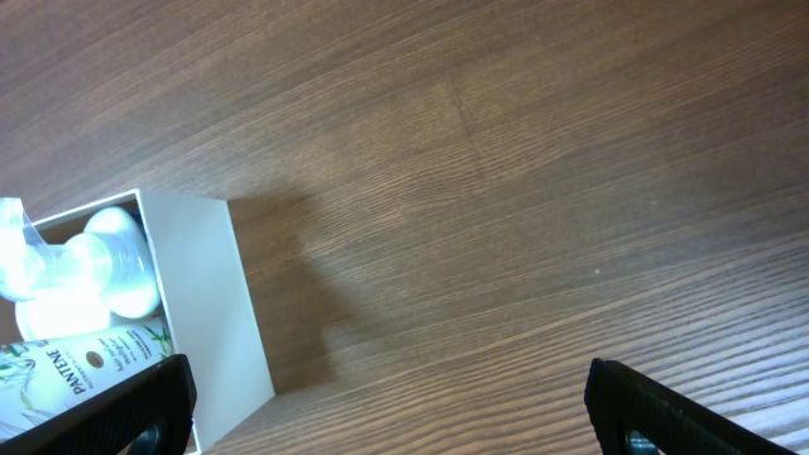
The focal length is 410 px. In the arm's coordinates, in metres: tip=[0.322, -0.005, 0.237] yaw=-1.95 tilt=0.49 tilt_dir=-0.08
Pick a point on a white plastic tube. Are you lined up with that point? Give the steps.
White plastic tube: at (57, 372)
Spot straight below the gripper: (449, 279)
Error right in the image ≈ -0.215 m
Error up in the image ≈ -0.045 m
Image right, in the arm's axes = (cos(yaw), sin(yaw)) = (cos(-1.95), sin(-1.95)) = (-0.370, -0.929)
Image up, in the arm's axes = (-sin(yaw), cos(yaw)) = (0.929, -0.370)
Move = error right × image right + error up × image up = -0.215 × (-0.370, -0.929) + (-0.045) × (0.929, -0.370) = (0.038, 0.216) m
Goal = tip + move = (0.322, -0.005) + (0.038, 0.216) = (0.360, 0.211) m
Length of the move = √(0.038² + 0.216²) = 0.219 m
Lined up (within 0.02 m)? 0.219 ≥ 0.02, so no
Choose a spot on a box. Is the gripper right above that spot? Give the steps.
Box: at (186, 221)
Spot straight below the gripper: (449, 279)
Error right in the image ≈ -0.200 m
Error up in the image ≈ 0.045 m
Image right, in the arm's axes = (cos(yaw), sin(yaw)) = (cos(-1.95), sin(-1.95)) = (-0.370, -0.929)
Image up, in the arm's axes = (-sin(yaw), cos(yaw)) = (0.929, -0.370)
Move = error right × image right + error up × image up = -0.200 × (-0.370, -0.929) + 0.045 × (0.929, -0.370) = (0.116, 0.169) m
Goal = tip + move = (0.322, -0.005) + (0.116, 0.169) = (0.438, 0.164) m
Length of the move = √(0.116² + 0.169²) = 0.205 m
Lined up (within 0.02 m)? 0.205 ≥ 0.02, so no
